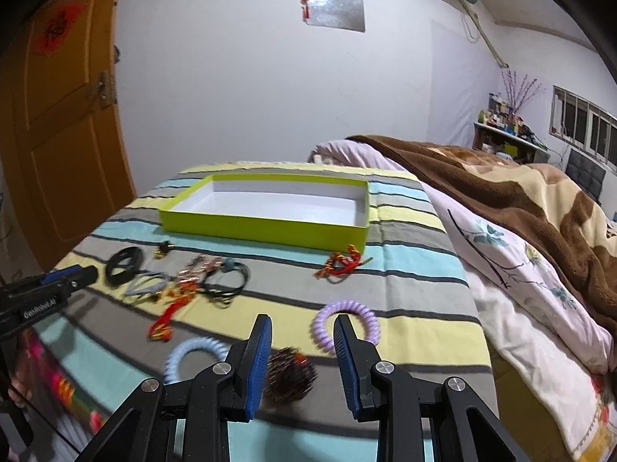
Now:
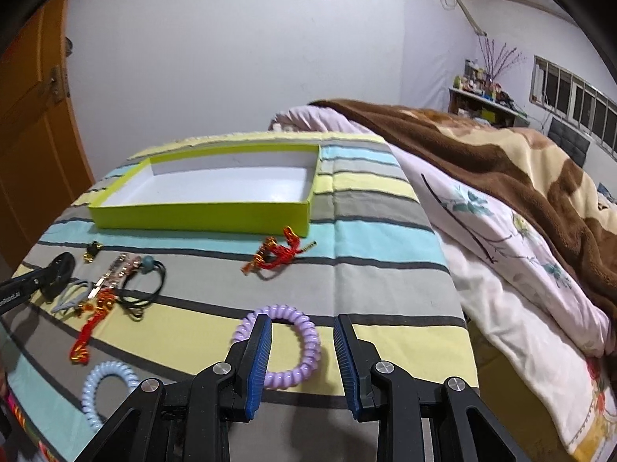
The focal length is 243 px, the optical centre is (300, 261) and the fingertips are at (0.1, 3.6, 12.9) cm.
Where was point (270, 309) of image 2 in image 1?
[342, 302]
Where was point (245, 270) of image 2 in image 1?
[318, 275]
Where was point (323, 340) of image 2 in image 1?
[382, 327]
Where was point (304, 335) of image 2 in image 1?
[367, 322]
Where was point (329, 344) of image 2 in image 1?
[385, 329]
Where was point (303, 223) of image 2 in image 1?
[360, 243]
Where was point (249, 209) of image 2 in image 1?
[313, 228]
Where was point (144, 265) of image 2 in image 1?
[225, 265]
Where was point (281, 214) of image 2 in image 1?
[345, 234]
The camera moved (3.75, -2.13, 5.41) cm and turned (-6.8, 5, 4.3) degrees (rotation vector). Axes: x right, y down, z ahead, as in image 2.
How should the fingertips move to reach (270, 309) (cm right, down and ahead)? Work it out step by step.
Same point in image 1: (342, 302)
Lens distortion: small
With the camera's turn undone = (342, 302) rotated by (6.8, -5, -4.3) degrees = (322, 270)
Disparity in x = 322 - 270 = 52 px
Pixels from centre = 322 - 300 = 22 px
Depth = (focal length · move right - pixels from centre · move ahead) / disparity = (243 · 3.75 - 22 · 5.41) / 52 = (911.25 - 119.02) / 52 = 792.23 / 52 = 15.2 cm
Right of the camera = (x - centre x) · depth / focal length = (270 - 300) · 15.2 / 243 = -1.9 cm
Down from the camera = (y - centre y) · depth / focal length = (309 - 261) · 15.2 / 243 = 3.0 cm
Offset = (right, down, depth) - fingertips = (-1.9, 3.0, 15.2) - (0.1, 3.6, 12.9) = (-2.0, -0.6, 2.3) cm
Is that point where the fingertips would close? no
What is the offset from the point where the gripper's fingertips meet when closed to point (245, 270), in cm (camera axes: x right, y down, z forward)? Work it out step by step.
Same point in image 1: (318, 275)
Lens distortion: small
With the camera's turn undone = (318, 275) rotated by (6.8, -5, -4.3) degrees = (297, 246)
Disparity in x = 297 - 245 = 52 px
Pixels from centre = 297 - 300 = -3 px
Depth = (focal length · move right - pixels from centre · move ahead) / disparity = (243 · 3.75 - (-3) · 5.41) / 52 = (911.25 - (-16.23)) / 52 = 927.48 / 52 = 17.8 cm
Right of the camera = (x - centre x) · depth / focal length = (245 - 300) · 17.8 / 243 = -4.0 cm
Down from the camera = (y - centre y) · depth / focal length = (270 - 261) · 17.8 / 243 = 0.7 cm
Offset = (right, down, depth) - fingertips = (-4.0, 0.7, 17.8) - (0.1, 3.6, 12.9) = (-4.1, -2.9, 4.9) cm
Is that point where the fingertips would close? no
